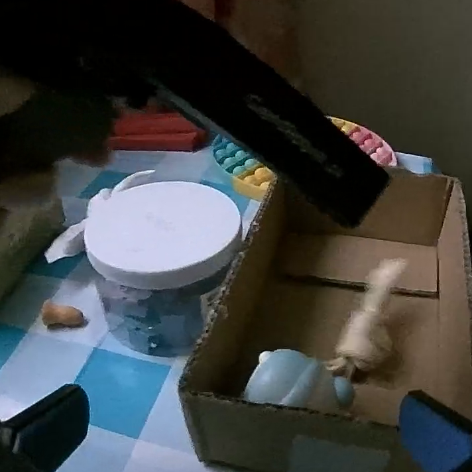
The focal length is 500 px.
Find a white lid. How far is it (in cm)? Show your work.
Location: (154, 235)
Endpoints: (83, 235), (240, 235)
Apparent span = 240 - 83 = 157 px
Physical span ≈ 9.4 cm
Distance = focal length × physical span / apparent span = 500 × 9.4 / 157 = 29.9 cm
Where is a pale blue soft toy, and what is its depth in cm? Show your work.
Location: (290, 378)
Endpoints: (252, 373), (352, 386)
Apparent span = √((352 - 252)² + (386 - 373)²) = 101 px
Physical span ≈ 4.8 cm
Distance = focal length × physical span / apparent span = 500 × 4.8 / 101 = 23.8 cm
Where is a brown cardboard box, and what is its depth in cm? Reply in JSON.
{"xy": [294, 282], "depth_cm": 34.9}
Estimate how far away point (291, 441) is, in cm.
20.7
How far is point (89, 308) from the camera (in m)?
0.334
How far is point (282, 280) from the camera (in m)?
0.350
